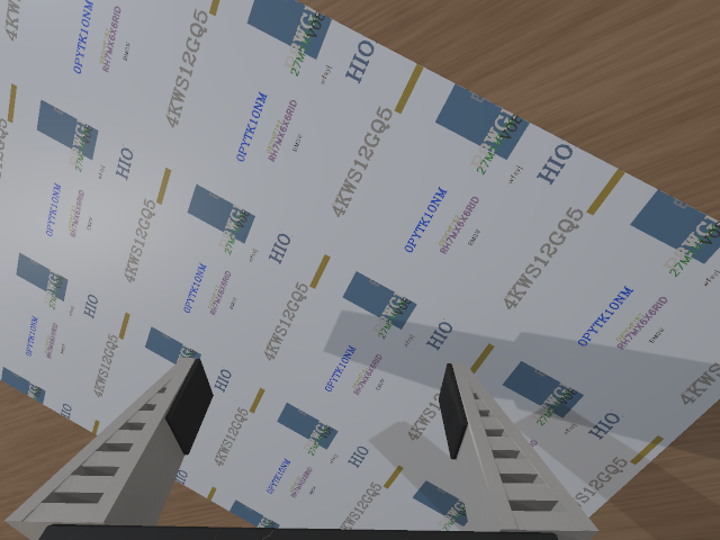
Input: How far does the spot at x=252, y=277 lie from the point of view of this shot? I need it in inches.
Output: Around 5.2 inches.
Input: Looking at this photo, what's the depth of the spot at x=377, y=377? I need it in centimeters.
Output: That's 13.4 centimeters.
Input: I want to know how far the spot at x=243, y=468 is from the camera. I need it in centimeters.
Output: About 16.0 centimeters.
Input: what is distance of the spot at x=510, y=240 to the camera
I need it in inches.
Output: I'd say 4.4 inches.
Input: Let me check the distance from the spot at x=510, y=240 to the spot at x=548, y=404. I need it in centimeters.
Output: Best guess: 6.3 centimeters.
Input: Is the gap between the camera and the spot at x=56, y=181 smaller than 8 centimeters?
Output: No
